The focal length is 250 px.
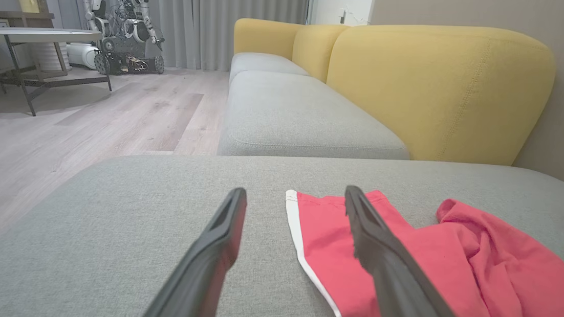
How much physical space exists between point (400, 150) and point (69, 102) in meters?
2.196

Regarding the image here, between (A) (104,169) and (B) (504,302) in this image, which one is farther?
(A) (104,169)

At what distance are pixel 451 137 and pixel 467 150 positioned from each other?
0.063 m

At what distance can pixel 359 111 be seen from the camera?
0.959 metres

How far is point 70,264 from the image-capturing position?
246 millimetres

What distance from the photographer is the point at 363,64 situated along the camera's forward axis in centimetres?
114.5

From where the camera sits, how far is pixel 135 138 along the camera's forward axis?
1389 mm

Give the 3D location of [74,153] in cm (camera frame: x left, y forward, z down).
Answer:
(96.9, 118.6, -2.3)

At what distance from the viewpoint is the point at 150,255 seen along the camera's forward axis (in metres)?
0.258

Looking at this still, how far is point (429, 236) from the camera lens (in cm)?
23.9

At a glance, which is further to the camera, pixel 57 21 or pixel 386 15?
pixel 57 21

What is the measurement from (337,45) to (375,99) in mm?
639

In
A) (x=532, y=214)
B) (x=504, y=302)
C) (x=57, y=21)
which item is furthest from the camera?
(x=57, y=21)

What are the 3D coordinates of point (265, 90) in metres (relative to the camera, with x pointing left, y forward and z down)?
(0.067, 1.058, -0.283)

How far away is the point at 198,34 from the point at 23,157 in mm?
2789

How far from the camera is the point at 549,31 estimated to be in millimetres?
666

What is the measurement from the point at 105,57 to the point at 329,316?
315.6 cm

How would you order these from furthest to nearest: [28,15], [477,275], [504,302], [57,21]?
[57,21] > [28,15] > [477,275] > [504,302]

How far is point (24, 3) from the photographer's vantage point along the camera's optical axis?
7.037 ft

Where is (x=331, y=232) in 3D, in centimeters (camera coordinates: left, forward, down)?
(-5.7, 27.9, 8.5)

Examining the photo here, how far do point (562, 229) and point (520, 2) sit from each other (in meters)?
0.812

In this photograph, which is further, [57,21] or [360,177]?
[57,21]

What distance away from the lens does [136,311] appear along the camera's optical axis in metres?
0.207
